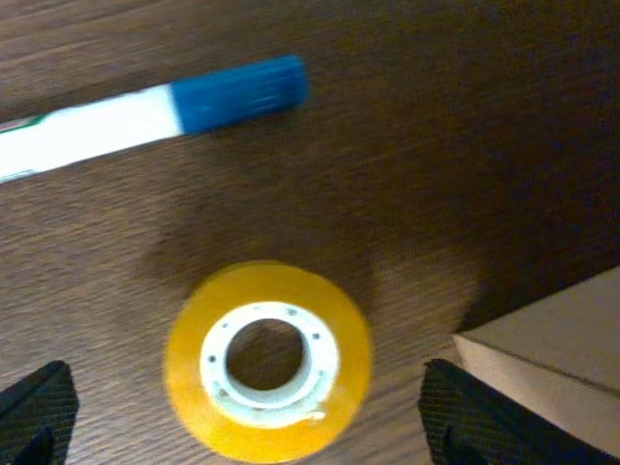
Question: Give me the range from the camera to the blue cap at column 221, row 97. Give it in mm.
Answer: Maybe 122 millimetres.

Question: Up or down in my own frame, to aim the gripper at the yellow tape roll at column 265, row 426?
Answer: Go down.

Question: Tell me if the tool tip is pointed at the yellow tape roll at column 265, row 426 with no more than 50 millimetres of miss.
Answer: yes

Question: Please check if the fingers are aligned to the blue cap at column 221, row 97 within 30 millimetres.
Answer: no

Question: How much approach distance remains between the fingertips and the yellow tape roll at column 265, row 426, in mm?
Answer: Around 8 millimetres to go.

